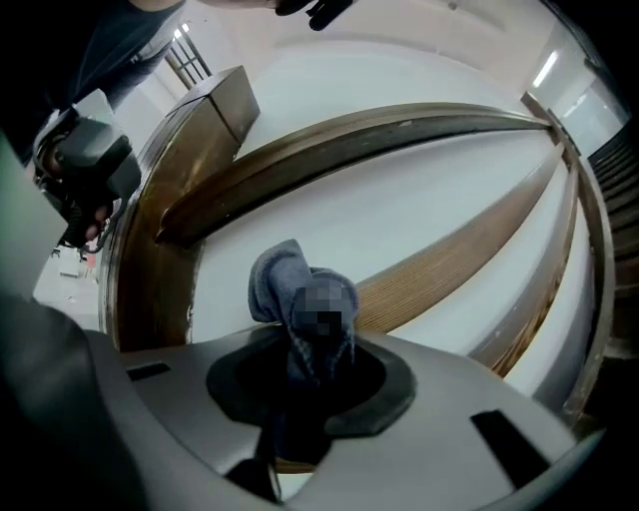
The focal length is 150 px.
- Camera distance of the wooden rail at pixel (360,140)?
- Depth: 16.2 centimetres.
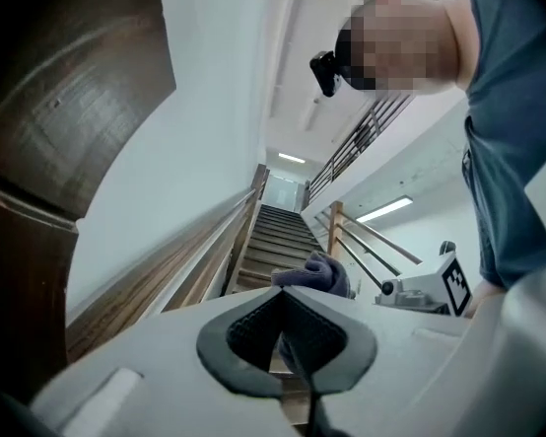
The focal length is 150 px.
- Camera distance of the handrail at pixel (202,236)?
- Depth: 47.1 centimetres.
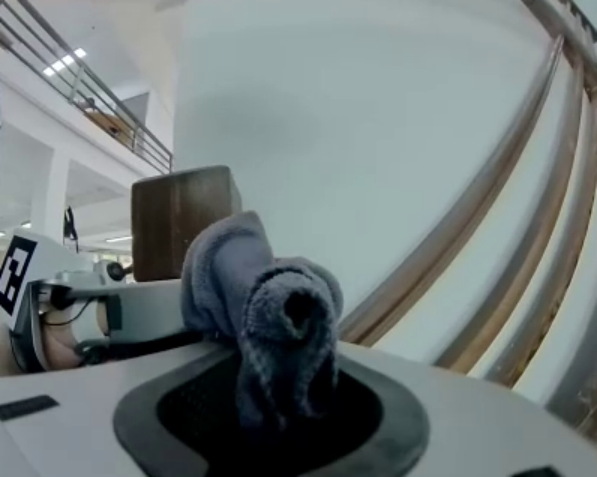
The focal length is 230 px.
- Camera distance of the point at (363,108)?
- Depth: 47.3 centimetres.
